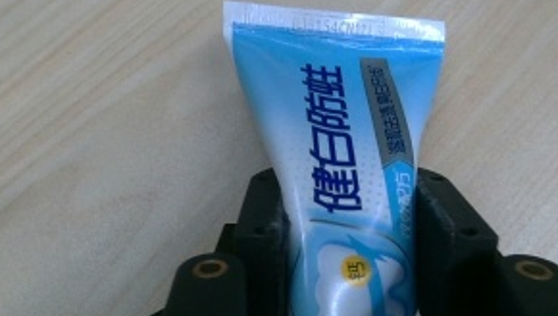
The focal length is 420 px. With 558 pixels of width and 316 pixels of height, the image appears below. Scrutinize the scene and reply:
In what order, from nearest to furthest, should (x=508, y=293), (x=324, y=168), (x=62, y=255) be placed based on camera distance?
1. (x=508, y=293)
2. (x=324, y=168)
3. (x=62, y=255)

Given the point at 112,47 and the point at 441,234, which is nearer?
the point at 441,234

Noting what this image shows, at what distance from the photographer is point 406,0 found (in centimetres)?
12.9

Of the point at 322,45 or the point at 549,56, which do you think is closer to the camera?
the point at 322,45

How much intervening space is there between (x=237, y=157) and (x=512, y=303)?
79mm

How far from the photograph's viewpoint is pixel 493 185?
4.43 inches

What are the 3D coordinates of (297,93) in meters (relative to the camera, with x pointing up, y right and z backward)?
(0.014, 0.004, -0.089)

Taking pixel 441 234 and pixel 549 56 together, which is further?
pixel 549 56

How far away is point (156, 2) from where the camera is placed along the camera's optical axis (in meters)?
0.13

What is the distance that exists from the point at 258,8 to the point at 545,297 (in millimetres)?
82

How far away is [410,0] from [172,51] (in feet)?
0.24

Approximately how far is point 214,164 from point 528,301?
8.4 cm

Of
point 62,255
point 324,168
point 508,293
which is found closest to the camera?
point 508,293

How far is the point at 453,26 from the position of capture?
4.95 inches

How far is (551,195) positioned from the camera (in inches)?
4.37

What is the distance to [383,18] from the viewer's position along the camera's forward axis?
0.10 metres

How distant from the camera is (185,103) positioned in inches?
4.90

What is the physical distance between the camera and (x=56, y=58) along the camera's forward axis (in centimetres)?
13.1

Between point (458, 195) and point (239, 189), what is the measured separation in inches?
2.33

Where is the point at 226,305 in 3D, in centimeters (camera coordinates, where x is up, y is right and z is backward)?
(-2.1, -0.8, -6.1)

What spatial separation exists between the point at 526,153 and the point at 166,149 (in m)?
0.10

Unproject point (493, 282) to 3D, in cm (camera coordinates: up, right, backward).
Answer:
(-2.1, 3.6, -6.7)

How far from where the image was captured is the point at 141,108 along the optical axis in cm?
12.5
